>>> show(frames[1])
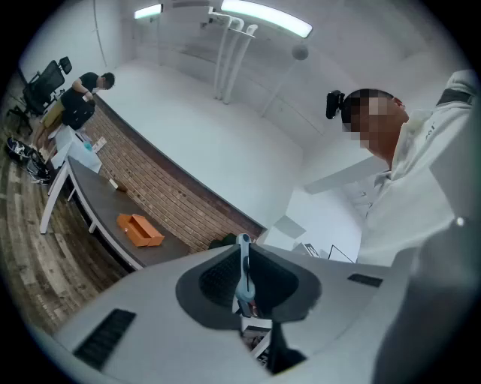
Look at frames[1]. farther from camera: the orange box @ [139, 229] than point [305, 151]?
No
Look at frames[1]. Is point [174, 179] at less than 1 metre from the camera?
No
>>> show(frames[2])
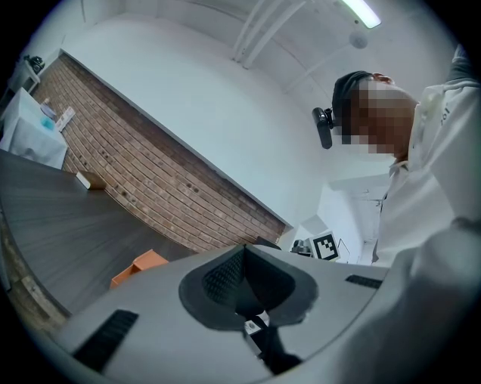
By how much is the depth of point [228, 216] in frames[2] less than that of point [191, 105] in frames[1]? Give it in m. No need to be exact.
0.5 metres
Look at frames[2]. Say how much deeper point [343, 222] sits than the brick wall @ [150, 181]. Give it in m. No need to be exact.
Around 0.8 metres
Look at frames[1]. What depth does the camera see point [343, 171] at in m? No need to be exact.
Around 0.9 metres
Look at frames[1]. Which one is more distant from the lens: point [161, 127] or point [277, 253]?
Point [161, 127]
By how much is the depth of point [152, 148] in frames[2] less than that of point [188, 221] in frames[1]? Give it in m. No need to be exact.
0.5 metres
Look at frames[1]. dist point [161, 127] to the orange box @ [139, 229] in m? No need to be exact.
Around 1.4 metres
